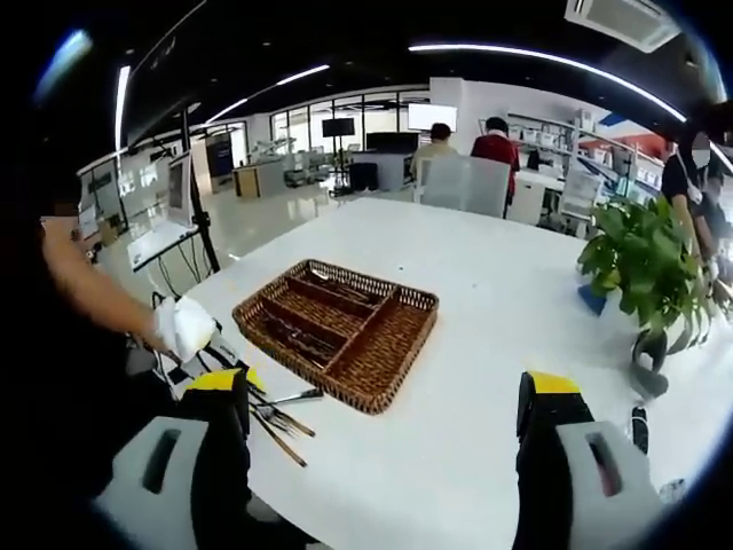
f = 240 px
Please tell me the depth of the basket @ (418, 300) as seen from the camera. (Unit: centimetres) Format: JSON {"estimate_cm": 48.8}
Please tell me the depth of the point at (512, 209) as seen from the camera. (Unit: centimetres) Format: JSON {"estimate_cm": 247.1}
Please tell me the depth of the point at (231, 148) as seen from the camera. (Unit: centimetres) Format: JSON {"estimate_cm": 522.2}
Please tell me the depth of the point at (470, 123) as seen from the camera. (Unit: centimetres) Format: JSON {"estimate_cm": 420.2}
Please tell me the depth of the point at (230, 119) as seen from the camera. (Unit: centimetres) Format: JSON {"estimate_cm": 496.7}
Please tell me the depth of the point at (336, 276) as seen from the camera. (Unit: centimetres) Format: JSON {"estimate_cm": 57.5}
